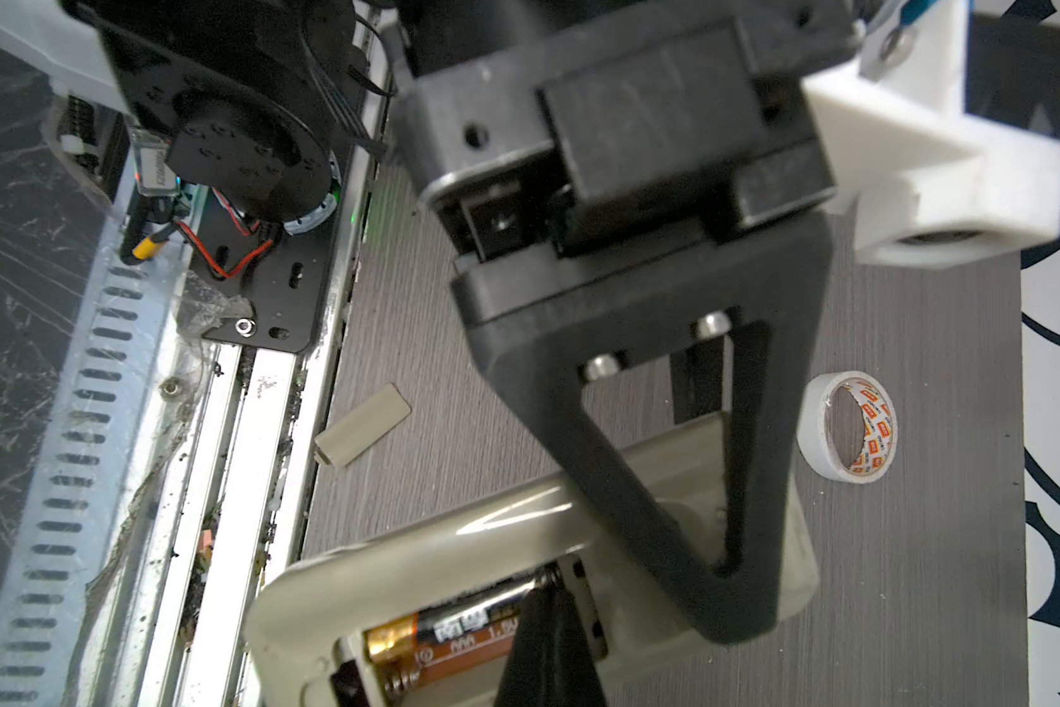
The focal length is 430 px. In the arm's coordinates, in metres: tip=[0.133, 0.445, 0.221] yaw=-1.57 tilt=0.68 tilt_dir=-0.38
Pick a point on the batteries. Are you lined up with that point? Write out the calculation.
Batteries: pixel (456, 628)
Going straight down, the gripper lands at: (456, 496)
Error right in the image ~ -0.018 m
Error up in the image ~ -0.003 m
Image right, in the arm's axes = (cos(yaw), sin(yaw)) = (cos(-1.57), sin(-1.57)) = (0.001, -1.000)
Image up, in the arm's axes = (-sin(yaw), cos(yaw)) = (1.000, 0.001)
Move = error right * image right + error up * image up = -0.018 * (0.001, -1.000) + (-0.003) * (1.000, 0.001) = (-0.003, 0.018) m
Target = tip + move = (0.133, 0.445) + (-0.003, 0.018) = (0.130, 0.463) m
Distance to move = sqrt((-0.003)**2 + 0.018**2) = 0.018 m
Lined up (within 0.02 m)? 0.018 < 0.02, so yes
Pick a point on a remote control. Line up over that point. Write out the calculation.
Remote control: pixel (430, 553)
Going straight down, the gripper lands at: (456, 496)
Error right in the image ~ -0.024 m
Error up in the image ~ 0.012 m (measured parallel to the ground, though from here the point appears below the landing spot)
Image right, in the arm's axes = (cos(yaw), sin(yaw)) = (cos(-1.57), sin(-1.57)) = (0.001, -1.000)
Image up, in the arm's axes = (-sin(yaw), cos(yaw)) = (1.000, 0.001)
Move = error right * image right + error up * image up = -0.024 * (0.001, -1.000) + 0.012 * (1.000, 0.001) = (0.012, 0.024) m
Target = tip + move = (0.133, 0.445) + (0.012, 0.024) = (0.145, 0.469) m
Distance to move = sqrt(0.012**2 + 0.024**2) = 0.027 m
Lined up before the move (within 0.02 m)? 0.027 >= 0.02, so no
